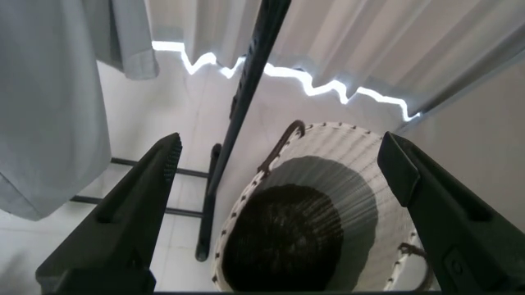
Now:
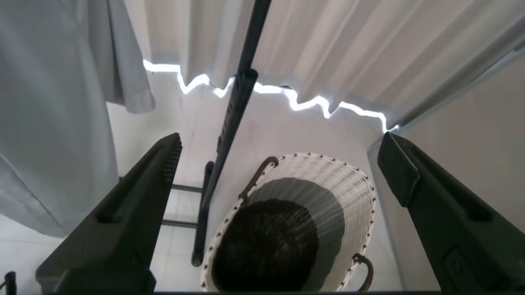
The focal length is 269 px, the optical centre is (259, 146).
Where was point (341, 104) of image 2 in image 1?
[359, 89]
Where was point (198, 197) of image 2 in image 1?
[203, 182]
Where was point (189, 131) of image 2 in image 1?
[194, 112]
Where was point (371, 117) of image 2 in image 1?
[390, 104]
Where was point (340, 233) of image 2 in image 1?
[372, 223]
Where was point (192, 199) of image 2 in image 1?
[196, 185]
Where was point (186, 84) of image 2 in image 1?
[192, 63]
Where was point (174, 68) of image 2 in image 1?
[178, 46]
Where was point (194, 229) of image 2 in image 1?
[198, 219]
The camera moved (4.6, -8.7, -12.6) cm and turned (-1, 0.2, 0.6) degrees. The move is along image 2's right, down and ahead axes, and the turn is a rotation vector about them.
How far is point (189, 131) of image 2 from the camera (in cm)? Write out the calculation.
In image 1: (194, 112)
Lens distortion: small
With the camera's turn undone = (194, 112) rotated by (1, -0.2, -0.6) degrees = (192, 108)
Shift in y = 108 - 131 = -23 px
Pixels from centre = 108 - 146 = -38 px
Depth = (focal length * move down - pixels from centre * move ahead) / shift = (269 * (-8.7) - (-38) * (-12.6)) / (-23) = (-2340.3 - 478.8) / (-23) = -2819.1 / (-23) = 122.6 cm
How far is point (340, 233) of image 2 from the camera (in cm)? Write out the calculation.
In image 1: (372, 223)
Lens distortion: small
With the camera's turn undone = (372, 223) rotated by (1, -0.2, -0.6) degrees = (371, 217)
Shift in x = 371 - 340 = 31 px
Pixels from centre = 371 - 259 = 112 px
Depth = (focal length * move right - pixels from centre * move ahead) / shift = (269 * 4.6 - 112 * (-12.6)) / 31 = (1237.4 - (-1411.2)) / 31 = 2648.6 / 31 = 85.4 cm
